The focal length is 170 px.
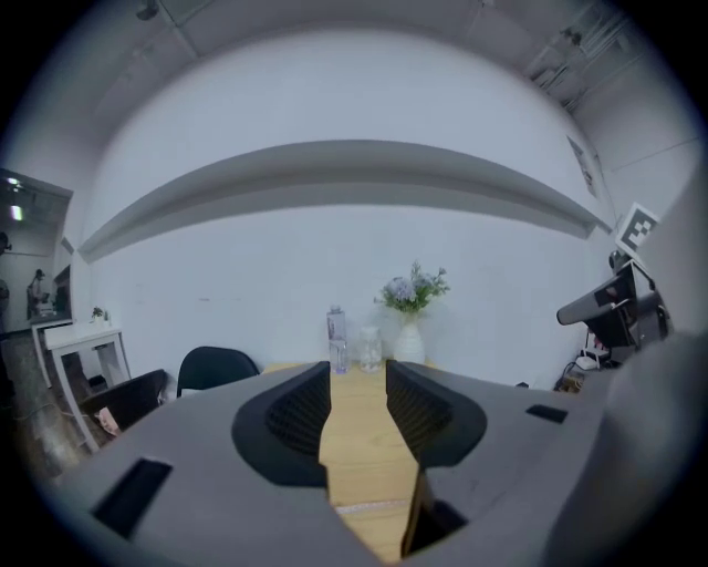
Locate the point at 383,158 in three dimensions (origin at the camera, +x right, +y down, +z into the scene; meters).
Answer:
(0.092, -0.445, 0.520)

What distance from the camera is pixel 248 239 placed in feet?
1.877

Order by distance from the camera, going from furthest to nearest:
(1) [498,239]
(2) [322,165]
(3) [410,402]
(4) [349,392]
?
1. (1) [498,239]
2. (2) [322,165]
3. (4) [349,392]
4. (3) [410,402]

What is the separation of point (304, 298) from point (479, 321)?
0.723 meters

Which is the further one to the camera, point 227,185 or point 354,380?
point 227,185

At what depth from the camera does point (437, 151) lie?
454 mm

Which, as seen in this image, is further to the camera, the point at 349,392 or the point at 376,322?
the point at 376,322

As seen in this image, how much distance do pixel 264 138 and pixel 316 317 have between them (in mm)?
645

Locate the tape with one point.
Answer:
(371, 506)

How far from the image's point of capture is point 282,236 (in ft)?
1.900

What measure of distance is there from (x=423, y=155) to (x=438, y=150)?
0.059 metres

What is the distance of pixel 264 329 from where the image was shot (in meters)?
0.572

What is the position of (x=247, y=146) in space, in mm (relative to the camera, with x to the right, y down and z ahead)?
(-370, -453, 405)

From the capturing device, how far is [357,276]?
0.592 metres

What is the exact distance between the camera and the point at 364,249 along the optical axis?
0.593m

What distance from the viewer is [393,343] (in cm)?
59.5

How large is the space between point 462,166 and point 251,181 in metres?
0.862

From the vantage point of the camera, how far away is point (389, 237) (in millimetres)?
598
